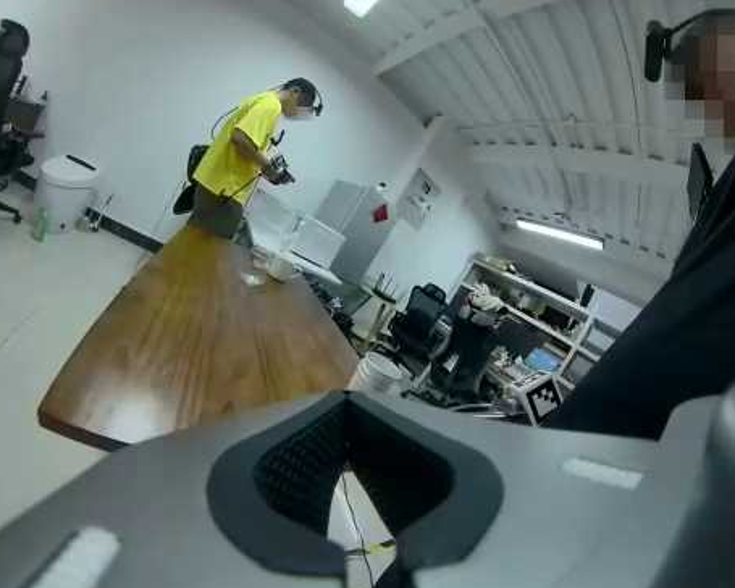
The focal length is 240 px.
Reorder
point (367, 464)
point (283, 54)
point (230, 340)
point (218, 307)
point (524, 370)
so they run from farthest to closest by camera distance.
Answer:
point (524, 370)
point (283, 54)
point (218, 307)
point (230, 340)
point (367, 464)

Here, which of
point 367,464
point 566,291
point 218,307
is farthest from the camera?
point 566,291

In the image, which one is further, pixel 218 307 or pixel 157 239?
pixel 157 239

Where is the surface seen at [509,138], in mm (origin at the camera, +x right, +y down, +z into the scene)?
(1633, -1685, 2217)

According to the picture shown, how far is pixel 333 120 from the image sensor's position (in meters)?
2.02

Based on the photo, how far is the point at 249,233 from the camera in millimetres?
1391

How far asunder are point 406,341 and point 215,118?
3055 mm

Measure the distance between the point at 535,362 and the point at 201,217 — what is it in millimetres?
3069

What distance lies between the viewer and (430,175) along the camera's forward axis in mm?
2654

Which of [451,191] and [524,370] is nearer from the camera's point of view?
[524,370]

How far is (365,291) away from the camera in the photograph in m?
2.55

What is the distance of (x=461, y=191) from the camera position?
301.4 cm

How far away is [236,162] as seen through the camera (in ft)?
3.22

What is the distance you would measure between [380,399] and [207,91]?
2564mm

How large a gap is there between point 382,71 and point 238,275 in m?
2.57

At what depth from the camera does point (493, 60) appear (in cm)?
137.7

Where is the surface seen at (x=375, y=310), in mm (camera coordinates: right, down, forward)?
(97, 204, 2915)

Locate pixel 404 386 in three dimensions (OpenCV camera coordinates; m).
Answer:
(0.429, 1.058, 2.716)

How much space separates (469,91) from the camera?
187.4 cm

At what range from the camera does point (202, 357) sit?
0.33 meters

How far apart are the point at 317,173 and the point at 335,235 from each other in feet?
3.44

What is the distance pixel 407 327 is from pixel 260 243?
228.3 cm

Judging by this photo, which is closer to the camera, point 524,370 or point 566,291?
point 524,370
